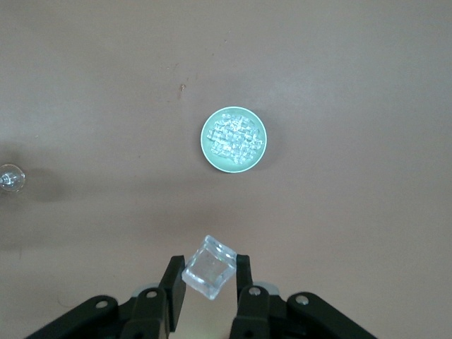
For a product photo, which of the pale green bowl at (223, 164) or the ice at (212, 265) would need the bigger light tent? the pale green bowl
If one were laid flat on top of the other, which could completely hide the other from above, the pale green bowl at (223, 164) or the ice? the pale green bowl
